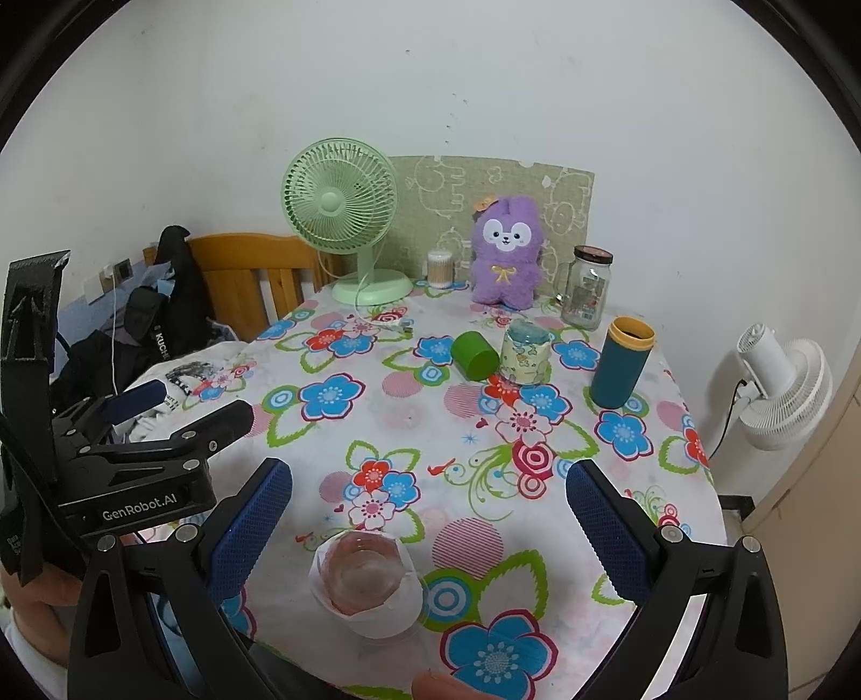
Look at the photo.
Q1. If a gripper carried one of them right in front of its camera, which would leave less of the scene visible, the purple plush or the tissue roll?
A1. The purple plush

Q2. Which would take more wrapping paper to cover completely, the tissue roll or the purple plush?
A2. The purple plush

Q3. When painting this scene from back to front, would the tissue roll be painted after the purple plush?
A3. Yes

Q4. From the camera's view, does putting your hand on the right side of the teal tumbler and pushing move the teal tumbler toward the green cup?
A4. Yes

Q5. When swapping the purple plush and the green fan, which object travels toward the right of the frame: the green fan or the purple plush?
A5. The green fan

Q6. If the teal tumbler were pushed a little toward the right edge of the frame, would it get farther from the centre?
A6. Yes

